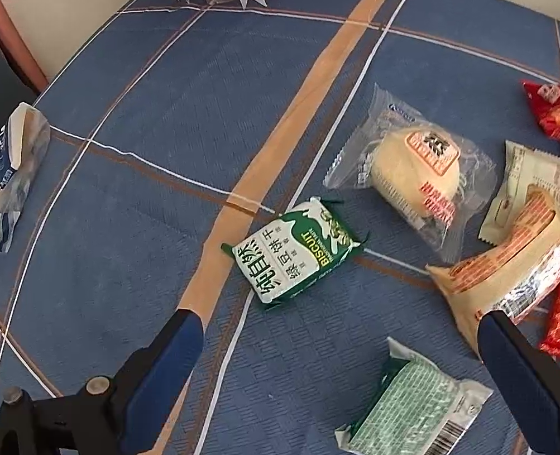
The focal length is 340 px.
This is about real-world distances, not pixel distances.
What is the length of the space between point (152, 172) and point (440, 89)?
25.0 centimetres

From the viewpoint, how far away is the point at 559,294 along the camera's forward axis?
161 mm

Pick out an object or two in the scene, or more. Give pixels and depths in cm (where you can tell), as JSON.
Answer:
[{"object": "pale green packet", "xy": [415, 415], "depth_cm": 14.2}, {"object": "clear-wrapped round cake", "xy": [418, 166]}]

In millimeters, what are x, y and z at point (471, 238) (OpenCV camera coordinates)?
(124, 8, 198)

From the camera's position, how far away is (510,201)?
186 mm

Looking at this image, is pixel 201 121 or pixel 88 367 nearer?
pixel 88 367

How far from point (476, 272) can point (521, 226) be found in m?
0.038

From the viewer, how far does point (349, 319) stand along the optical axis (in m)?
0.195

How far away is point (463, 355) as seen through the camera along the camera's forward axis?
6.73 inches

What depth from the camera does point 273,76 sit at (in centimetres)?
28.8

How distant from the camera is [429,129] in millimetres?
182

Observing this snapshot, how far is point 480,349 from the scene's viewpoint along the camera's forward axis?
0.304 feet

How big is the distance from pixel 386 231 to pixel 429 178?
0.051 metres

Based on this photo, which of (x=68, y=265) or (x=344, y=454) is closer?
(x=344, y=454)

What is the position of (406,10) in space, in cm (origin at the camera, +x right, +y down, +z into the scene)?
(12.8, -23.9, 30.1)

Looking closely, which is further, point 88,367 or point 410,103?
point 410,103

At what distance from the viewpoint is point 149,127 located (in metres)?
0.296

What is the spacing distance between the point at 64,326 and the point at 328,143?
0.847 ft
